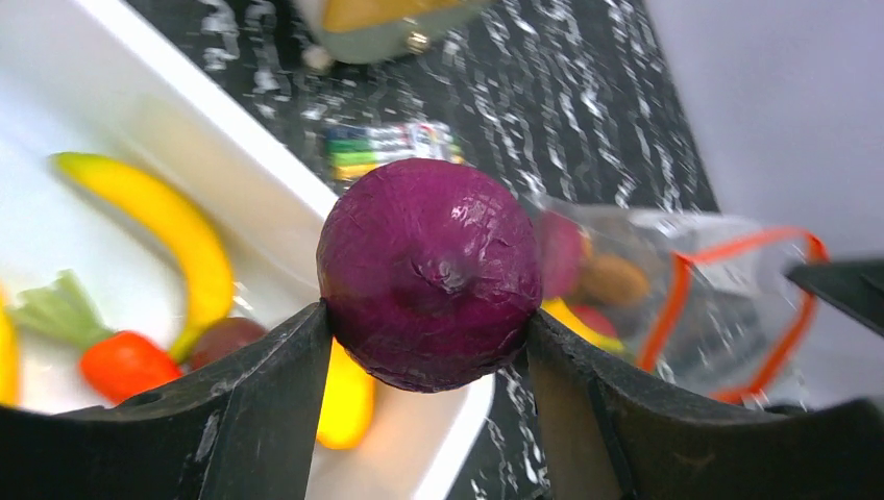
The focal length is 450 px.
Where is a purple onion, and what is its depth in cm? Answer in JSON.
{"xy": [430, 273], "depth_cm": 11.9}
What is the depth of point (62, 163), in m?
0.296
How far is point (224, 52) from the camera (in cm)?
38.7
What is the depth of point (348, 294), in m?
0.128
